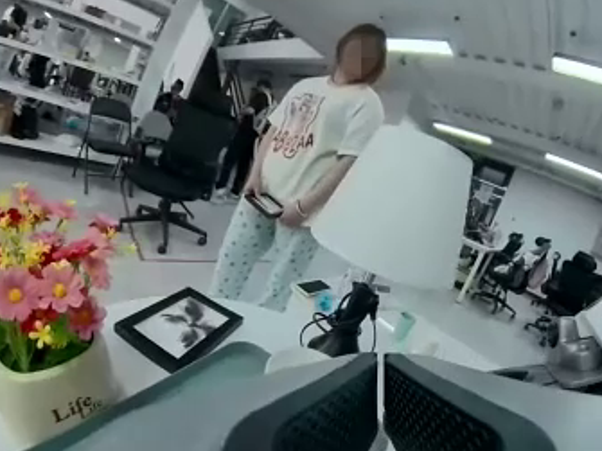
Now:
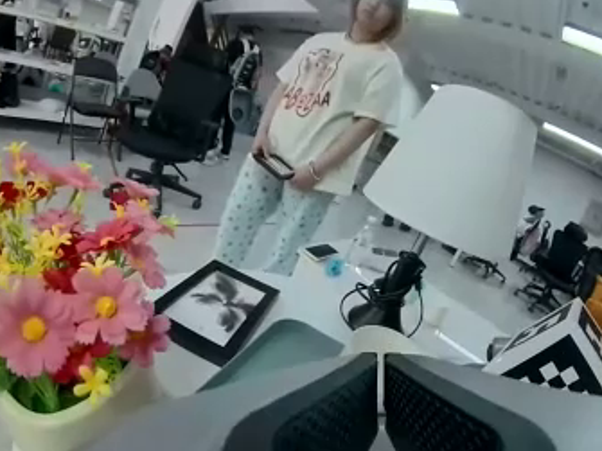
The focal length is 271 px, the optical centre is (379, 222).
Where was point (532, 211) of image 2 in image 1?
[539, 242]
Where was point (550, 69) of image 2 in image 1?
[547, 100]
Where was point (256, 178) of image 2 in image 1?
[249, 217]
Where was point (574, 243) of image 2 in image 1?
[583, 272]
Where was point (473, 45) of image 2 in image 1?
[470, 83]
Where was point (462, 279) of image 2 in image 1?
[470, 315]
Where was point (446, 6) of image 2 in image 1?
[440, 47]
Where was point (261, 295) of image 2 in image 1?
[224, 319]
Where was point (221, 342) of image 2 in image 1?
[177, 354]
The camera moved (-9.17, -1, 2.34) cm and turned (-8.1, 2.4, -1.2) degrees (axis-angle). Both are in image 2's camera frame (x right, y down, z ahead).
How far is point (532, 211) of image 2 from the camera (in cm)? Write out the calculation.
In image 1: (539, 242)
Lens distortion: too large to triangulate
Depth by eye ~ 356.0 cm
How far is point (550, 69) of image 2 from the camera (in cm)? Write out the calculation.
In image 1: (547, 100)
Lens distortion: too large to triangulate
Depth by eye ~ 294.8 cm
